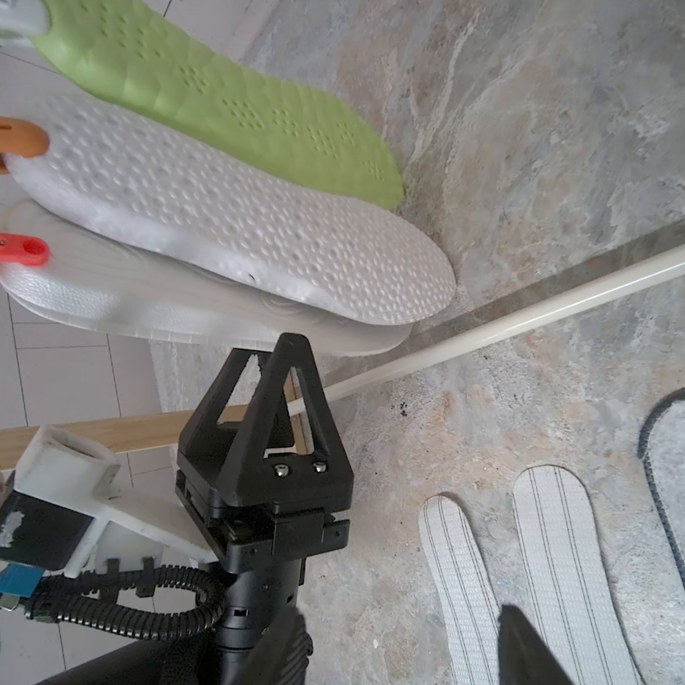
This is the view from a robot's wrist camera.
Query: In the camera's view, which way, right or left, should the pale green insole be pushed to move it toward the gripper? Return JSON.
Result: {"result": "right"}
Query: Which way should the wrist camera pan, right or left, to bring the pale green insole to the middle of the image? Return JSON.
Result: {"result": "left"}
